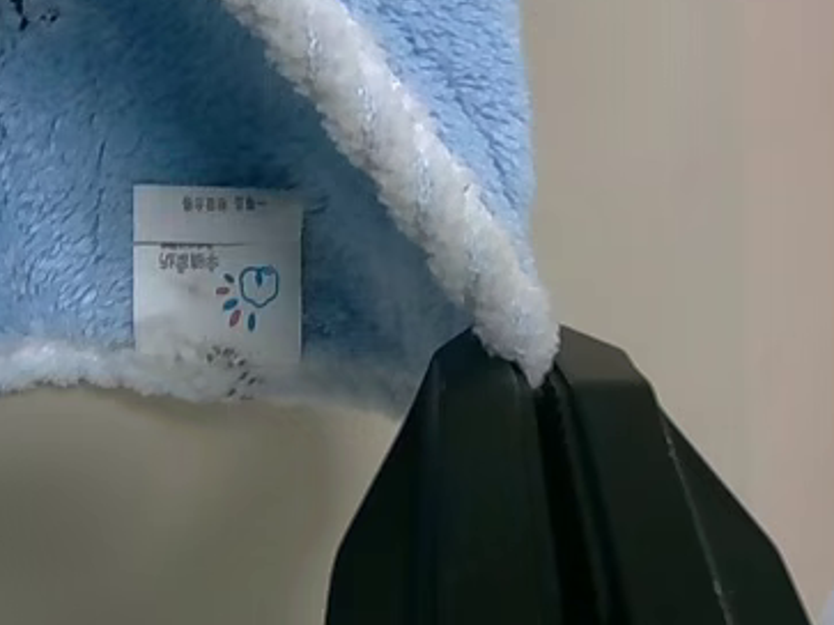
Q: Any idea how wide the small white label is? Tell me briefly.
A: Just about 0.8 inches.
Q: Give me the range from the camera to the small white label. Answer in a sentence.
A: It's about 4.5 inches away.
